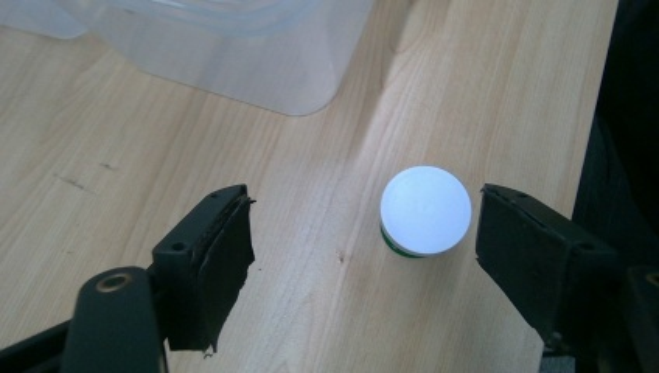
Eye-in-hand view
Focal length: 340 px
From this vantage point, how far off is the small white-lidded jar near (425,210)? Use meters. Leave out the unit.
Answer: 0.151
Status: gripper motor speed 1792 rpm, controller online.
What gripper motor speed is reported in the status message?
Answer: The reported gripper motor speed is 1792 rpm.
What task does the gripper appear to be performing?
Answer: The gripper appears to be positioned to grasp the round, white-topped object between its jaws.
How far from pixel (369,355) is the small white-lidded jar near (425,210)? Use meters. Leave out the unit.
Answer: 0.094
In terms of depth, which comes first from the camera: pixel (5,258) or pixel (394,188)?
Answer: pixel (394,188)
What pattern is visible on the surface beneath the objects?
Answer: The surface shows a light wood grain pattern with a few small dark marks.
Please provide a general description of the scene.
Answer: Two black gripper jaws extend over a light wooden surface, with a round, white-topped object with a green lower edge between them. A translucent plastic container is partly visible at the top of the image, and a dark area lies beyond the edge of the surface on the right.
